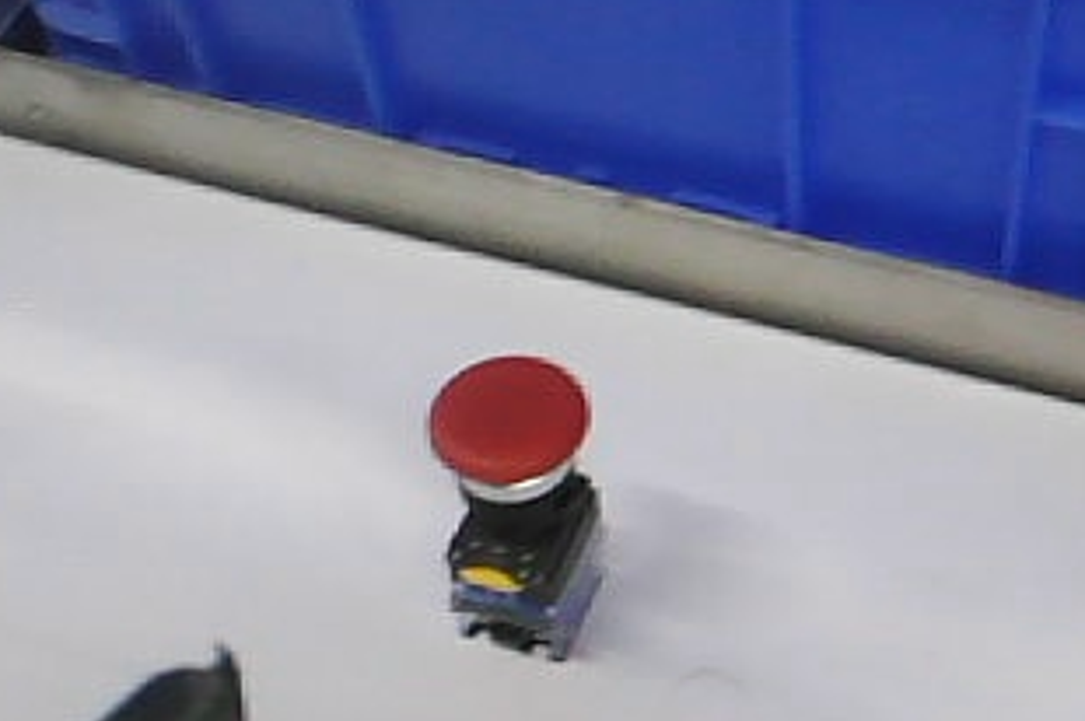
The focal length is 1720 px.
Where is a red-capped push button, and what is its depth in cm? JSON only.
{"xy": [512, 414], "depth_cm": 40.1}
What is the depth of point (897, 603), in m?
0.450
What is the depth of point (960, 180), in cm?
47.0
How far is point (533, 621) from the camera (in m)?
0.431
